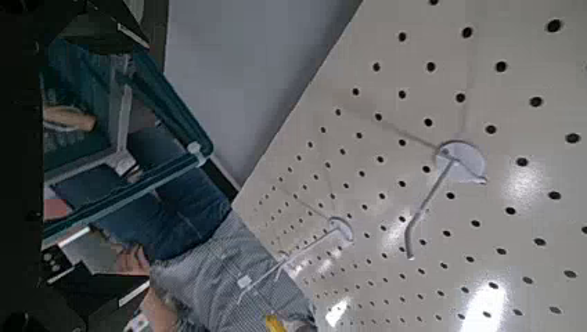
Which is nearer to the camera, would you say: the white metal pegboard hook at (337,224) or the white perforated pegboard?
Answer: the white perforated pegboard
